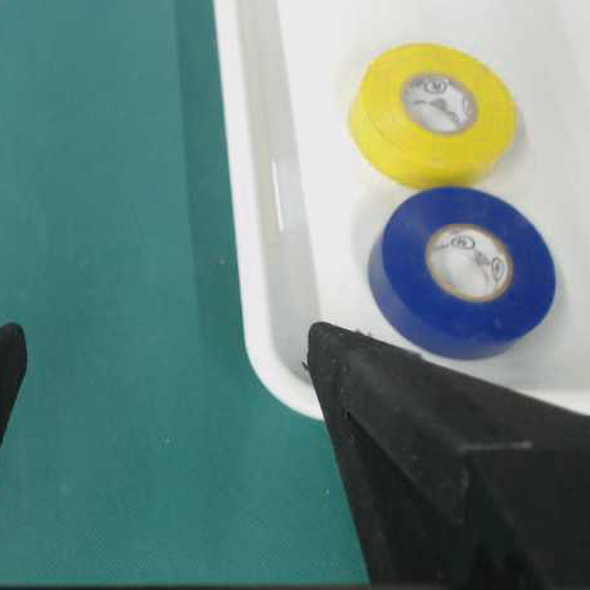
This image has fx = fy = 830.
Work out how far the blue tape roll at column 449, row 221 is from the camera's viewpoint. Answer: 0.349 m
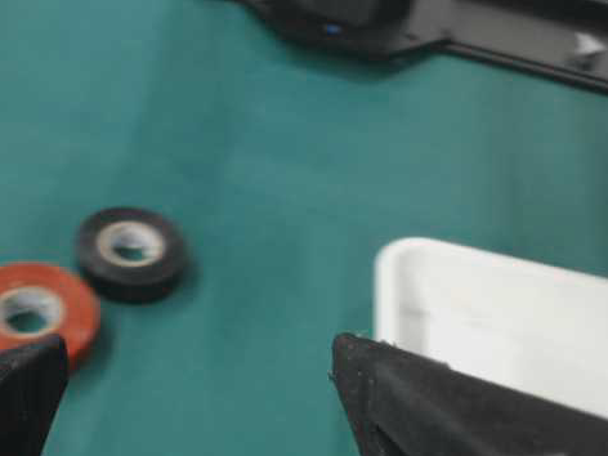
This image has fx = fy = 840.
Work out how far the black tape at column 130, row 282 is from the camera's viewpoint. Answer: 0.460 m
